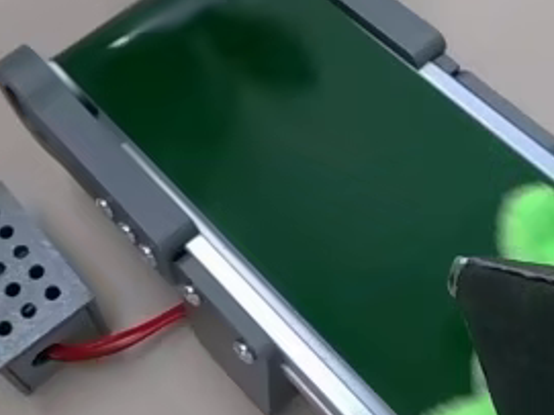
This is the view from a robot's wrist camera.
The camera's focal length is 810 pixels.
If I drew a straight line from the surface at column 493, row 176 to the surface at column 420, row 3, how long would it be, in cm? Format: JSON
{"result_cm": 14.2}

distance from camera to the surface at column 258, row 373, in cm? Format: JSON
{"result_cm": 22.8}

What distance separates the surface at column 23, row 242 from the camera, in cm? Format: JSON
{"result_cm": 25.7}

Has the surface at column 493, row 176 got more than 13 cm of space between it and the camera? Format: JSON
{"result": true}

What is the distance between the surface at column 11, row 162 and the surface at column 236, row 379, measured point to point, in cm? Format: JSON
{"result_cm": 12.2}

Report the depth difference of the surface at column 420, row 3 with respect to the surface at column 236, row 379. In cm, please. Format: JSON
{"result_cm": 8.8}

